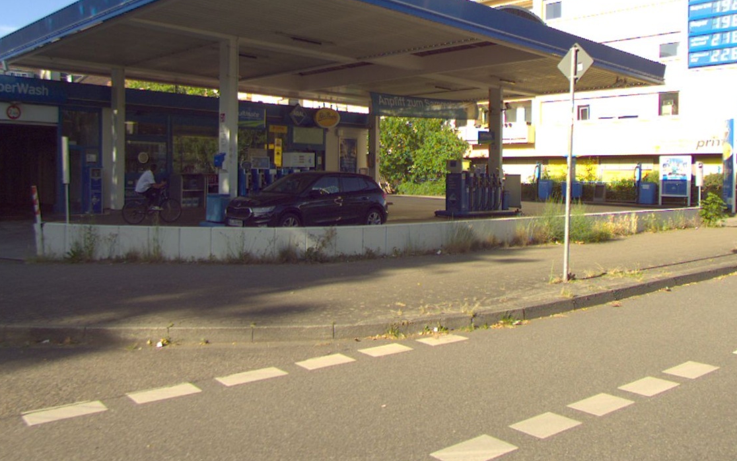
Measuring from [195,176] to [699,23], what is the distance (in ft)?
52.0

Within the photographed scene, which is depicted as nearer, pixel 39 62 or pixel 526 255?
pixel 526 255

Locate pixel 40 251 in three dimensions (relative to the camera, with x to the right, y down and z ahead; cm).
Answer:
(-548, 33, 1071)

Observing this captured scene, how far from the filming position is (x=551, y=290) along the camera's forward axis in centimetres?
841

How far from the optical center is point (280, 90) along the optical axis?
26412mm

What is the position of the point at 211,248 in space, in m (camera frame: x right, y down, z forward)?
(-2.51, 0.27, 10.40)

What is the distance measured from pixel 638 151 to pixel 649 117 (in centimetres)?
217

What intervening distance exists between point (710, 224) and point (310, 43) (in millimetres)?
13295

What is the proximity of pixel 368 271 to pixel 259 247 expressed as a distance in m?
2.03

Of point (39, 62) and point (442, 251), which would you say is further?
point (39, 62)

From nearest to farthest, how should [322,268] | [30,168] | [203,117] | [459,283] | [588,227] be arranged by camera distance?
[459,283], [322,268], [588,227], [203,117], [30,168]

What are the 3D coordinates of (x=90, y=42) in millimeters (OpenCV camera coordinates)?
(-7398, -4785, 16748)

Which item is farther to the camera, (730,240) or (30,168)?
(30,168)

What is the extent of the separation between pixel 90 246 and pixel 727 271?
10.7 m

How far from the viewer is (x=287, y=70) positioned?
822 inches

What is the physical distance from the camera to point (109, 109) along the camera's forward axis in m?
20.5

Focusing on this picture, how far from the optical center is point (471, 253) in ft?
38.4

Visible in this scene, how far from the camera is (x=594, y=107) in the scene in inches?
1505

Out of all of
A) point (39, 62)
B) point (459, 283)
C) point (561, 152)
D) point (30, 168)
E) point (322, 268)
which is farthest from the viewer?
point (561, 152)

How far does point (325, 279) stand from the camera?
28.8ft

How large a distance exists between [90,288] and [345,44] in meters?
11.1

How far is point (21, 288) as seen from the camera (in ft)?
25.5

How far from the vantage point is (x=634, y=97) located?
36.6 meters
